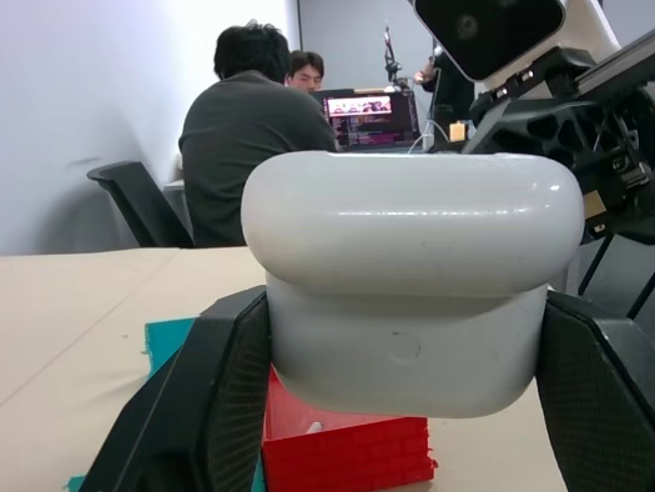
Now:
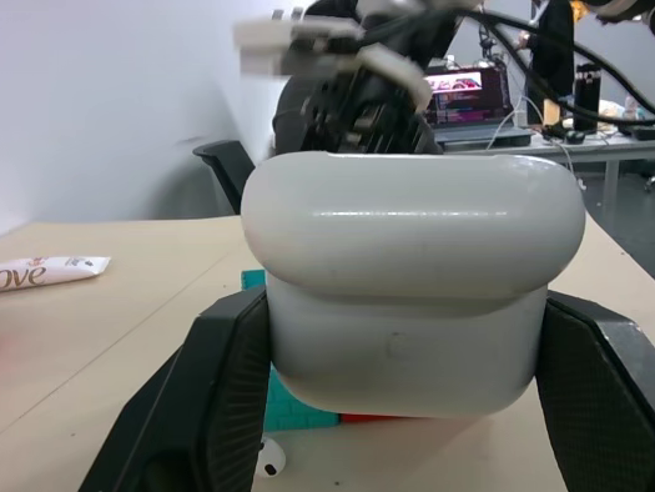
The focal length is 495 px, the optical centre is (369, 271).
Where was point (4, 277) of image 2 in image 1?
out of view
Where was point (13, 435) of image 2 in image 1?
out of view
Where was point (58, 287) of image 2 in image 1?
out of view
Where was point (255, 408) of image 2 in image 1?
on the gripper
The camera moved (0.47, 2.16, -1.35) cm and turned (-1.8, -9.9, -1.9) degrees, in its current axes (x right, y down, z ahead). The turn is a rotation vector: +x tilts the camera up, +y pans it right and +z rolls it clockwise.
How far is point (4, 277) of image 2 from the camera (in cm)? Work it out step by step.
Same point in image 1: out of view, so can't triangulate
Estimated depth: about 59.6 cm
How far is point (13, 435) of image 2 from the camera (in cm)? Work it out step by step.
Same point in image 1: out of view, so can't triangulate
Estimated depth: about 34.4 cm
